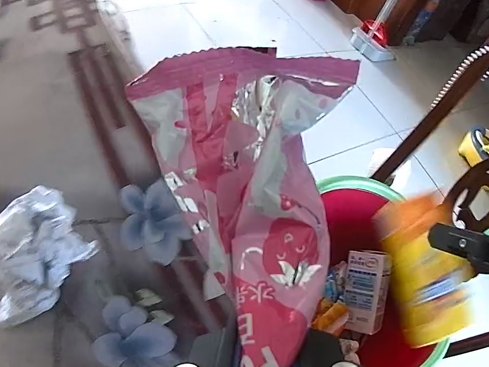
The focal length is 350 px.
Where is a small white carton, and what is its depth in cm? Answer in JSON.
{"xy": [365, 283], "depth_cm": 44.8}
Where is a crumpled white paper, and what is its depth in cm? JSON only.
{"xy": [37, 252], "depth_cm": 15.9}
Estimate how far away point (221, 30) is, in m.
1.572
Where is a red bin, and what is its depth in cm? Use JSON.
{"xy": [356, 212], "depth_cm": 43.8}
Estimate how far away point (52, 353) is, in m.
0.176
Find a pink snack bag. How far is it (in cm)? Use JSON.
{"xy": [257, 224], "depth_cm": 9.6}
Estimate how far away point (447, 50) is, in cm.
227.9
